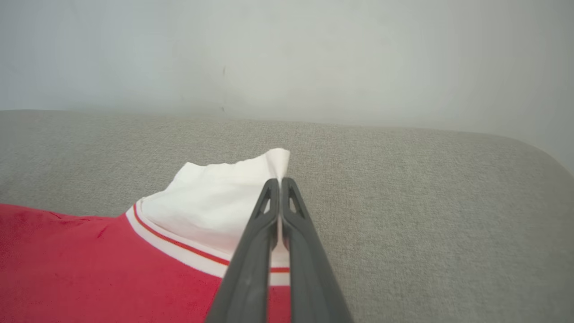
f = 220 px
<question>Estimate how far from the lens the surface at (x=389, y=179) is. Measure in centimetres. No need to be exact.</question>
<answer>That's 22 centimetres.</answer>
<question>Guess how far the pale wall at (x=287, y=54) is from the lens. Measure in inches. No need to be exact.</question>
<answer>Estimated at 15 inches.</answer>
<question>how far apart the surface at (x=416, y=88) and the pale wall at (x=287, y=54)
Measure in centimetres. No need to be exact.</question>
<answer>I'd say 24 centimetres.</answer>
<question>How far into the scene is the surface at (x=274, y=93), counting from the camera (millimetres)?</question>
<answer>Around 444 millimetres.</answer>
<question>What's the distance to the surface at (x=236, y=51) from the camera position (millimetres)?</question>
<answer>396 millimetres or so.</answer>
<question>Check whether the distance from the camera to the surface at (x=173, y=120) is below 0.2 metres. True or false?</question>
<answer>False.</answer>
